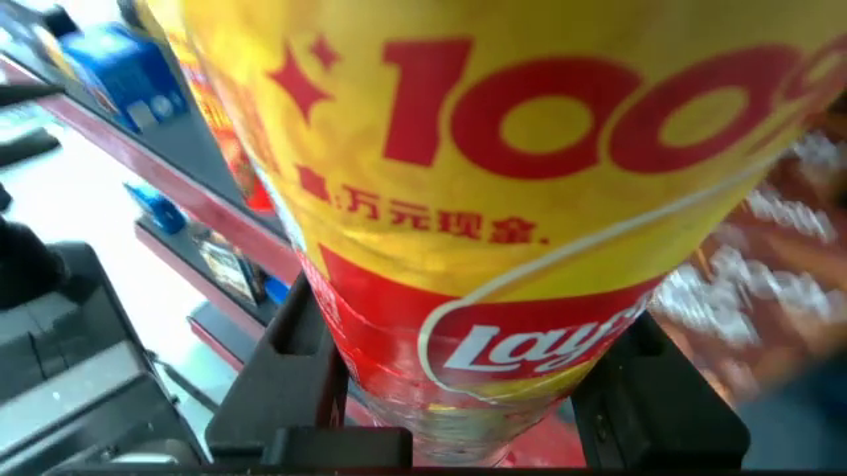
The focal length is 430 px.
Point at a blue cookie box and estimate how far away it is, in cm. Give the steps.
Position in the image: (115, 60)
Edge pixels: (98, 26), (152, 126)
Span in the image = √((152 - 98)² + (126 - 26)²) = 114 px
True span ≈ 14.1 cm
Depth = focal length · true span / span in the image = 430 · 14.1 / 114 = 53.2 cm
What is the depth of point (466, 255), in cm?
4.9
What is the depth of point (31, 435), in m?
0.400
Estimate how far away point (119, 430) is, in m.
0.423
